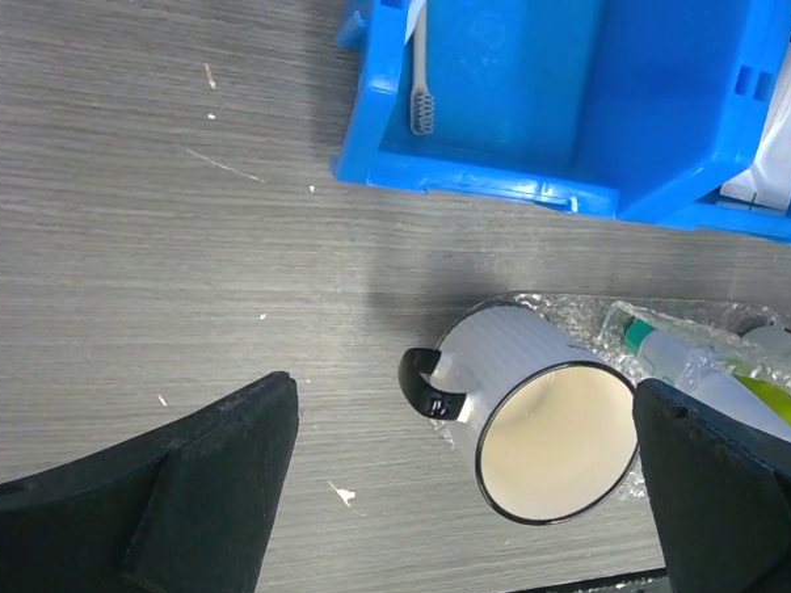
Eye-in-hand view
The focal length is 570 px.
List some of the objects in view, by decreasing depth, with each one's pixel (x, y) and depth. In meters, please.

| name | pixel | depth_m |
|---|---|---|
| green plastic object | [638, 329] | 0.362 |
| white enamel mug | [543, 427] | 0.344 |
| white toothbrush | [421, 100] | 0.279 |

